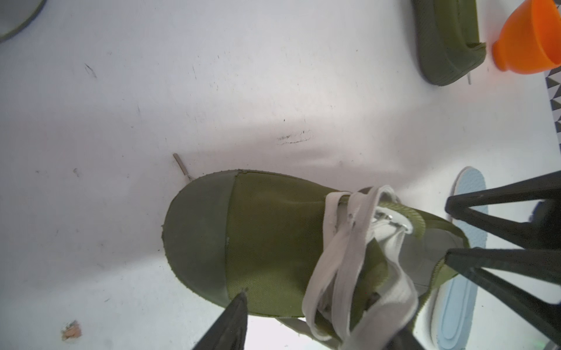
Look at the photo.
> Tell me which of point x=465, y=189 and point x=84, y=327 is more distant from the lens.
1: point x=84, y=327
2: point x=465, y=189
2
> From where this photo was taken, how far away is point x=98, y=183?
1: 54 millimeters
2: 141 millimeters
3: 87 millimeters
2
> Given point x=133, y=259 and point x=467, y=69, return the one farther from the camera.
1: point x=133, y=259
2: point x=467, y=69
2
> What's the z-distance of point x=108, y=51 from the camera?
1: 307 millimeters
2: 150 millimeters
2
